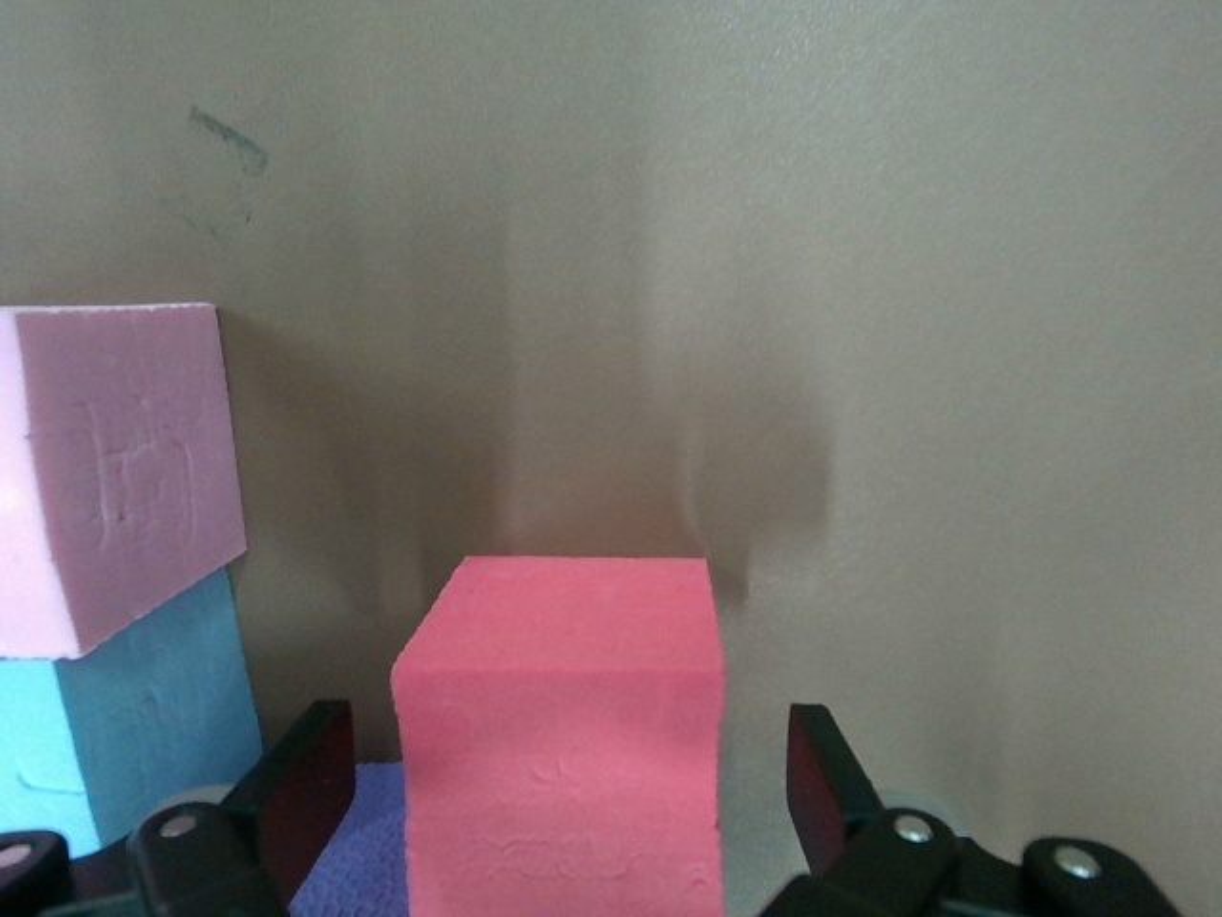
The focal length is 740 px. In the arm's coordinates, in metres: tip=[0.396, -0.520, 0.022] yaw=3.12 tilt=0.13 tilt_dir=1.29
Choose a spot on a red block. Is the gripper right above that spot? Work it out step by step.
Red block: at (564, 734)
Spot straight below the gripper: (570, 746)
Gap right in the picture: about 0.003 m
Gap up in the picture: about 0.022 m
Picture right, in the arm's axes = (cos(yaw), sin(yaw)) = (cos(3.12), sin(3.12)) = (-1.000, 0.022)
Picture up, in the arm's axes = (-sin(yaw), cos(yaw)) = (-0.022, -1.000)
Move = gap right * picture right + gap up * picture up = 0.003 * (-1.000, 0.022) + 0.022 * (-0.022, -1.000) = (-0.003, -0.022) m
Goal = tip + move = (0.396, -0.520) + (-0.003, -0.022) = (0.393, -0.542) m
Distance to move = sqrt((-0.003)^2 + (-0.022)^2) = 0.022 m
Lined up (within 0.02 m)? 0.022 >= 0.02, so no
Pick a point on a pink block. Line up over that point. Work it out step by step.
Pink block: at (105, 480)
Spot straight below the gripper: (570, 746)
Gap right in the picture: about -0.087 m
Gap up in the picture: about 0.064 m
Picture right, in the arm's axes = (cos(yaw), sin(yaw)) = (cos(3.12), sin(3.12)) = (-1.000, 0.022)
Picture up, in the arm's axes = (-sin(yaw), cos(yaw)) = (-0.022, -1.000)
Move = gap right * picture right + gap up * picture up = -0.087 * (-1.000, 0.022) + 0.064 * (-0.022, -1.000) = (0.086, -0.066) m
Goal = tip + move = (0.396, -0.520) + (0.086, -0.066) = (0.482, -0.586) m
Distance to move = sqrt(0.086^2 + (-0.066)^2) = 0.108 m
Lined up to begin with (within 0.02 m)? 0.108 >= 0.02, so no
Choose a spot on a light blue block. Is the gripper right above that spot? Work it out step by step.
Light blue block: at (134, 726)
Spot straight below the gripper: (570, 746)
Gap right in the picture: about -0.091 m
Gap up in the picture: about 0.011 m
Picture right, in the arm's axes = (cos(yaw), sin(yaw)) = (cos(3.12), sin(3.12)) = (-1.000, 0.022)
Picture up, in the arm's axes = (-sin(yaw), cos(yaw)) = (-0.022, -1.000)
Move = gap right * picture right + gap up * picture up = -0.091 * (-1.000, 0.022) + 0.011 * (-0.022, -1.000) = (0.091, -0.013) m
Goal = tip + move = (0.396, -0.520) + (0.091, -0.013) = (0.487, -0.533) m
Distance to move = sqrt(0.091^2 + (-0.013)^2) = 0.092 m
Lined up (within 0.02 m)? 0.092 >= 0.02, so no
